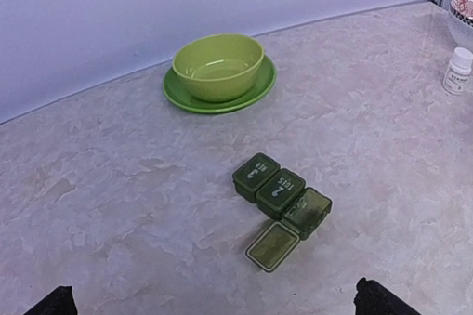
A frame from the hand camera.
Measured from the camera, the dark green pill box is two hundred seventy-five millimetres away.
In reality, the dark green pill box is twenty-nine millimetres wide.
A ruler laid along the dark green pill box would read about forty-four millimetres.
